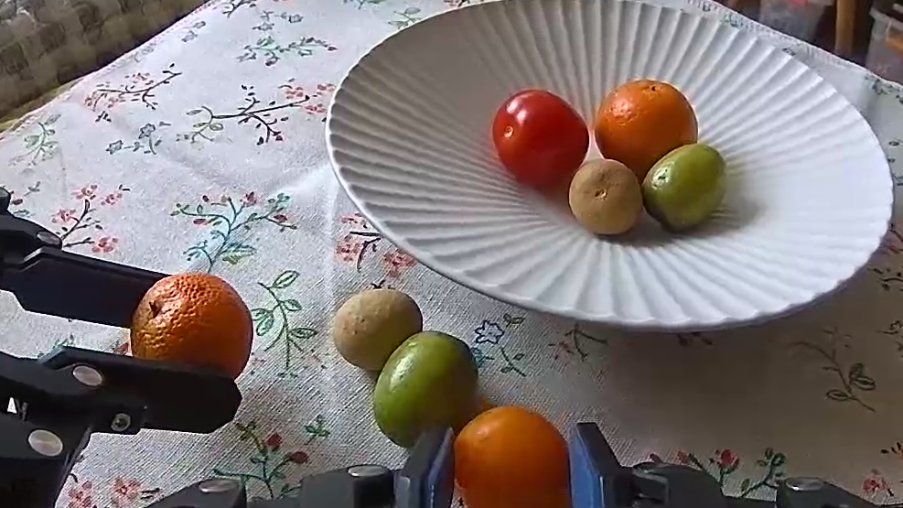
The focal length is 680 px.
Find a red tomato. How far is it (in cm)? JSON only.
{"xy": [538, 136], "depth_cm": 24.6}
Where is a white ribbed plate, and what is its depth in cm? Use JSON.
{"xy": [801, 219], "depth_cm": 22.6}
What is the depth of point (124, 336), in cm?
21.0
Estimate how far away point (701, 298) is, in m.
0.186
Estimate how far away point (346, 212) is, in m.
0.251
